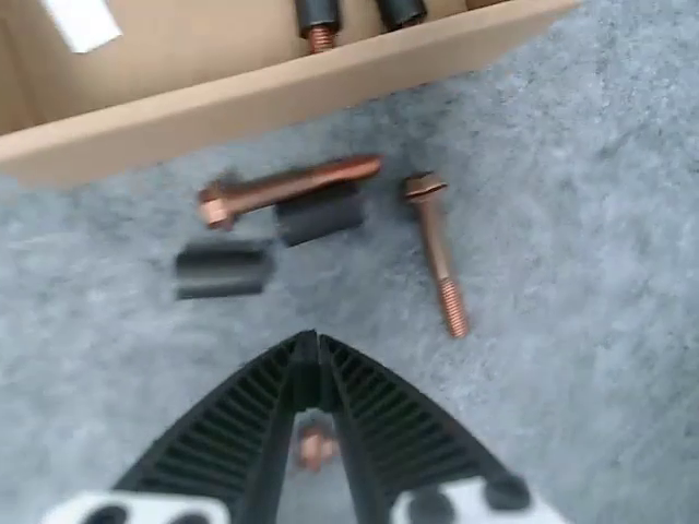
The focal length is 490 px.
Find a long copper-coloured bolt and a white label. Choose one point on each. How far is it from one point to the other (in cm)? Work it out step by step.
Long copper-coloured bolt: at (423, 188), depth ≈ 20.4 cm
White label: at (85, 22), depth ≈ 18.7 cm
Offset in the image plane ≈ 14.4 cm
Depth offset = 20.4 − 18.7 = 1.7 cm
Distance = √(offset in the image plane² + depth offset²) = √(14.4² + 1.7²) = 14.5 cm
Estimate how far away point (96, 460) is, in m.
0.200
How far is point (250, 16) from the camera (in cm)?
20.0
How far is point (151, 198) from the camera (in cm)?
19.8
